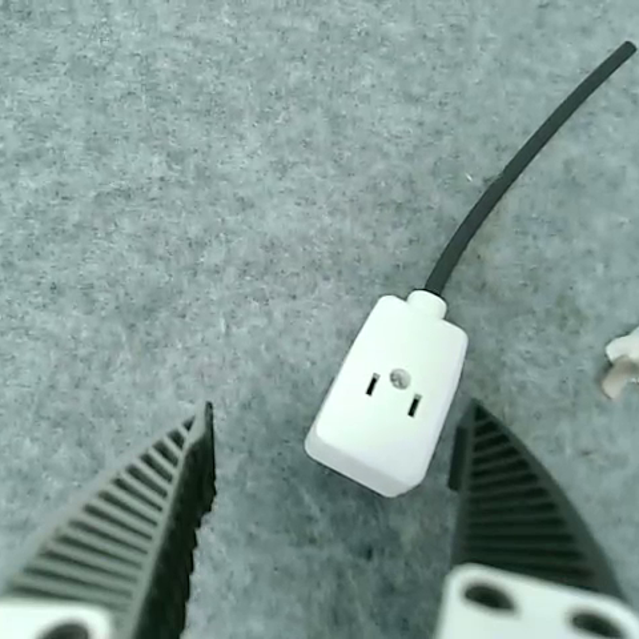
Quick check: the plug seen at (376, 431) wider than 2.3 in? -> No
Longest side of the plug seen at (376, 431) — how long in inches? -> 2.3 in
